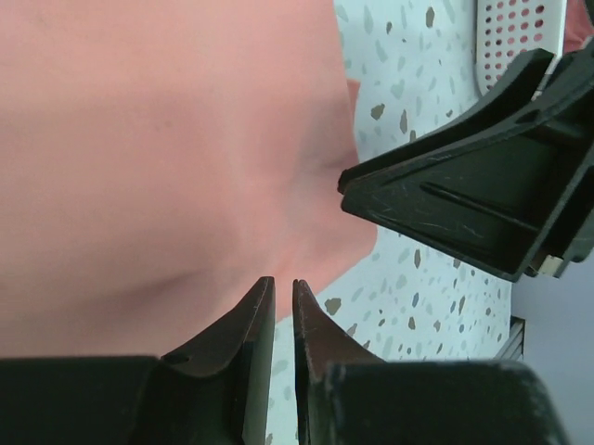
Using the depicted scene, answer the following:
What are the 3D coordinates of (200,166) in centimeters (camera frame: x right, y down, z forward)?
(-4.7, -2.7, 16.3)

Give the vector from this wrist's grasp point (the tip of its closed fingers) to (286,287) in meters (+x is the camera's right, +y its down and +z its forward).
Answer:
(-0.002, 0.013, 0.071)

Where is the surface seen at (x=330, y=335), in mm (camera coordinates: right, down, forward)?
(7, 26, 87)

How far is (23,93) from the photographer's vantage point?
0.391 ft

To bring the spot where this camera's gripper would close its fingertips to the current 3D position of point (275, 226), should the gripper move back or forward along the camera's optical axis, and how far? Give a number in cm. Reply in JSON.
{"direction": "forward", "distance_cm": 5.2}

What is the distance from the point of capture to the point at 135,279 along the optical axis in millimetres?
149

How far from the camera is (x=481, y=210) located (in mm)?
154

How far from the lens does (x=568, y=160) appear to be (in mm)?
140

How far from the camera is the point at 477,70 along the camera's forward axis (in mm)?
393

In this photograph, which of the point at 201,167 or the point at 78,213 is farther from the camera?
the point at 201,167

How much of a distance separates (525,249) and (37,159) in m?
0.186

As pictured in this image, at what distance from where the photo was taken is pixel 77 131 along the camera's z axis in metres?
0.129

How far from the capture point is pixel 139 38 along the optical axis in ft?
0.487

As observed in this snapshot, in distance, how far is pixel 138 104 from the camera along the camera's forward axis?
0.143 m

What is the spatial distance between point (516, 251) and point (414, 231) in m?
0.042

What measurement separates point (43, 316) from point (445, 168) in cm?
16.6

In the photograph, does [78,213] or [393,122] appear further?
[393,122]

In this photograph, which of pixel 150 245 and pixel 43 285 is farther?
pixel 150 245

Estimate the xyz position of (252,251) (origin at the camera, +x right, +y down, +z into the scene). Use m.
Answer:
(-0.026, 0.014, 0.191)

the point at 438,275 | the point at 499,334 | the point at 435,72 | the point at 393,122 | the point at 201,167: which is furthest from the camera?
the point at 499,334

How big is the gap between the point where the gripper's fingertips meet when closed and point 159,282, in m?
0.055

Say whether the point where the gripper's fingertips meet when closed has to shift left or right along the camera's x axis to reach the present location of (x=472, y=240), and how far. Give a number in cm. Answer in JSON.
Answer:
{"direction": "right", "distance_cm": 8.4}

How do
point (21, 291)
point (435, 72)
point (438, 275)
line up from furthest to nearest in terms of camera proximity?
point (438, 275) > point (435, 72) > point (21, 291)

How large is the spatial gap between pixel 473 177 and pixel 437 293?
0.293 metres

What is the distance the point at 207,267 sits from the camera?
0.563ft

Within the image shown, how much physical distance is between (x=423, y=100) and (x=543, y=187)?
21.7cm

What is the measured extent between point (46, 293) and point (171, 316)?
1.99 inches
